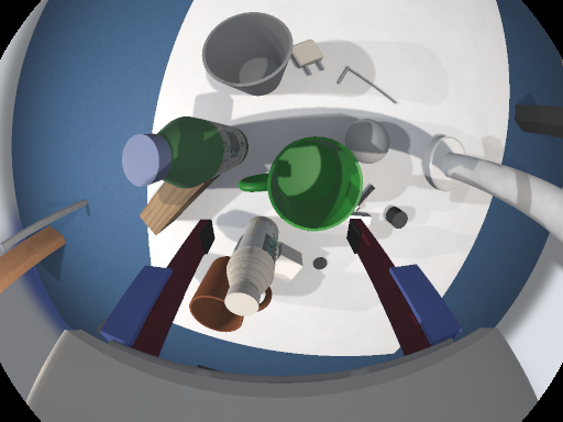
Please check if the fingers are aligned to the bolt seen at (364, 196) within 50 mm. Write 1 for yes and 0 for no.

0

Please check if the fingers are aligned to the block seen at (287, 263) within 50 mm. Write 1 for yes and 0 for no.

0

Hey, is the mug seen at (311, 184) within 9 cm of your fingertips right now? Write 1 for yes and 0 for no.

0

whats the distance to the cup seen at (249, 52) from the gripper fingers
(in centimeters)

Roughly 22.2 cm

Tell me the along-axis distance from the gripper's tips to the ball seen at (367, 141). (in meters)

Roughly 0.096 m

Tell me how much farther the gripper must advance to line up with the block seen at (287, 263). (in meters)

Roughly 0.102 m

